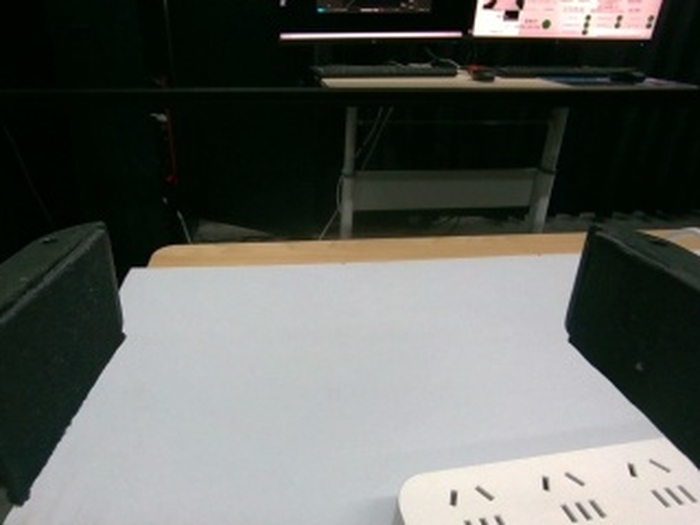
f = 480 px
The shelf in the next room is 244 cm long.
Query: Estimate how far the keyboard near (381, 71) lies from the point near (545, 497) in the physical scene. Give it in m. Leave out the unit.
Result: 1.464
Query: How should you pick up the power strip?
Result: Grip its sides, avoiding the sockets.
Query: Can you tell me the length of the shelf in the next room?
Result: 244 cm
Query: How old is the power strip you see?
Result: Can't tell from the photo.
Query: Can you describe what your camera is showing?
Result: Between two dark gripper fingers is a table with a pale grey covering and part of a white power strip, with a desk holding monitors and keyboards in the dark background.
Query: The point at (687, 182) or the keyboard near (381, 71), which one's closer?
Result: keyboard near (381, 71)
